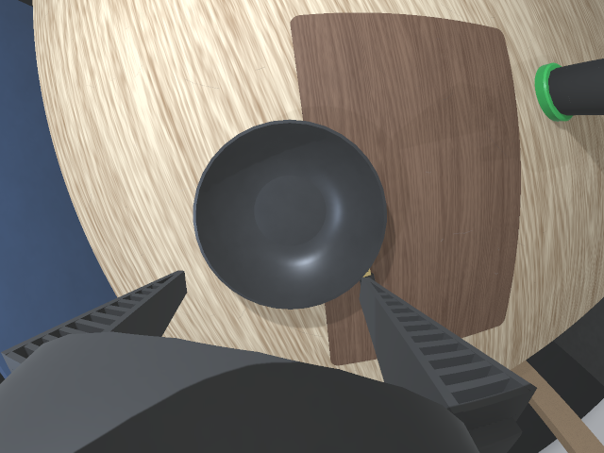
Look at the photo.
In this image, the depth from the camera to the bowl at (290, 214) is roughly 0.31 meters.
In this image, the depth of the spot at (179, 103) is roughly 0.28 meters.
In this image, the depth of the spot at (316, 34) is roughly 0.27 meters.
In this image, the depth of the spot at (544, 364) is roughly 1.54 meters.
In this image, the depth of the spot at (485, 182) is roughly 0.31 meters.
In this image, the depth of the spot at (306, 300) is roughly 0.29 meters.
